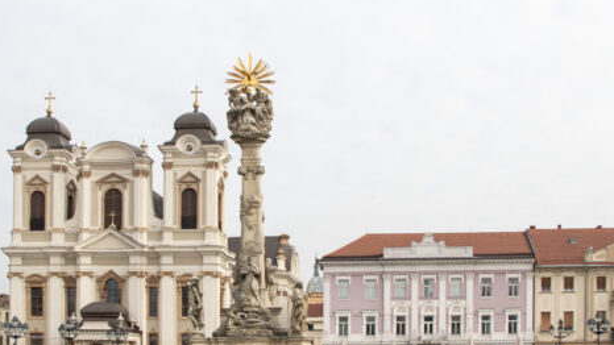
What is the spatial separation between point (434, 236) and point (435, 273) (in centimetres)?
420

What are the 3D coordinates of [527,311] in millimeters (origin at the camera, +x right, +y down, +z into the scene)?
(15356, 9688, 72702)

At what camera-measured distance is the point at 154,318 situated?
259ft

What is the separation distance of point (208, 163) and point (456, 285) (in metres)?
20.5

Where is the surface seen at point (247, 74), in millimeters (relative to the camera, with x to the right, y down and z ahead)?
(-1601, -2612, 27775)

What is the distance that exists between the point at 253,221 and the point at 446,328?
4908cm

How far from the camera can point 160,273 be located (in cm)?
7900

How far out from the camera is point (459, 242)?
75973 mm

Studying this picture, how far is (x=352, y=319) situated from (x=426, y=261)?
22.0ft

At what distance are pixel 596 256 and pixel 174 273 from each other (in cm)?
3080

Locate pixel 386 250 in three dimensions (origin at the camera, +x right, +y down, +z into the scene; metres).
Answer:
(5.68, 5.60, 74.30)

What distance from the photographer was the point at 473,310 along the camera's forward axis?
241 feet

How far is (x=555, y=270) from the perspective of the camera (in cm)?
7283

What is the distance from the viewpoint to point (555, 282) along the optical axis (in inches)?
2869

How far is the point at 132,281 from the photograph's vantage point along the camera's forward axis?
7870cm

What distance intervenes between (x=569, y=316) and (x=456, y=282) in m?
8.04

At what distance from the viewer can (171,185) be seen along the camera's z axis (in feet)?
259

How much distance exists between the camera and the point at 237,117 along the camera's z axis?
1070 inches
